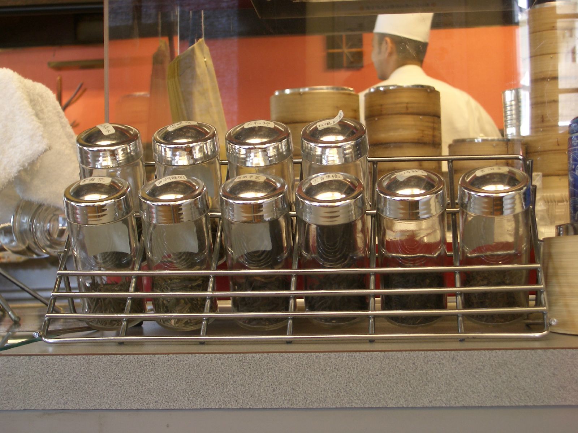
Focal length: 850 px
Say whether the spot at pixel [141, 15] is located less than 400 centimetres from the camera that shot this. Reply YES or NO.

YES

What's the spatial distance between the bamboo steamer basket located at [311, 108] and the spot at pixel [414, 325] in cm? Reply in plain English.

52 centimetres or so.

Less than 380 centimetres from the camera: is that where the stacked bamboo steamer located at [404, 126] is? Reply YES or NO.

YES

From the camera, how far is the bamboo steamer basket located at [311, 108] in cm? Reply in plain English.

Looks like 163 centimetres.

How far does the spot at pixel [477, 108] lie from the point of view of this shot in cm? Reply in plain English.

I'd say 179 centimetres.

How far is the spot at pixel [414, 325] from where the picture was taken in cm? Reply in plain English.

130 centimetres.

